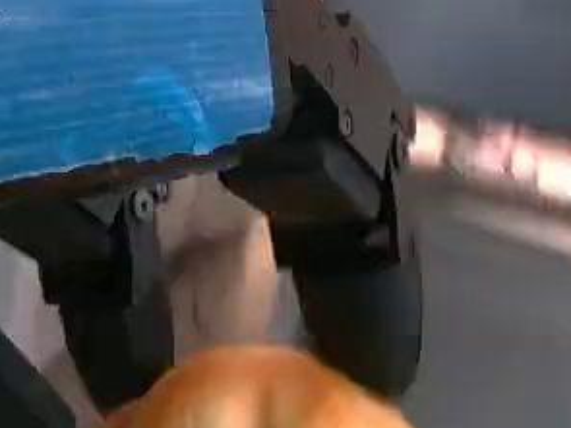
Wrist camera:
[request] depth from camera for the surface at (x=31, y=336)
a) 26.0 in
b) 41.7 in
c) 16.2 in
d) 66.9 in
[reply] d
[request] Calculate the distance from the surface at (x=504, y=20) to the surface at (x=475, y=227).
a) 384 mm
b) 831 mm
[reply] a
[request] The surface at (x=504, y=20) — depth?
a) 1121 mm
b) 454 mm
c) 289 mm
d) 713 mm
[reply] a
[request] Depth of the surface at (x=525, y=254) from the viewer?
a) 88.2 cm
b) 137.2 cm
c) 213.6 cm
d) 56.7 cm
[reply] a
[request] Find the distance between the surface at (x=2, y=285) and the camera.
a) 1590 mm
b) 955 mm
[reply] a
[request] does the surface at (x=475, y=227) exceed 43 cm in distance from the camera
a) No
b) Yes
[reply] b
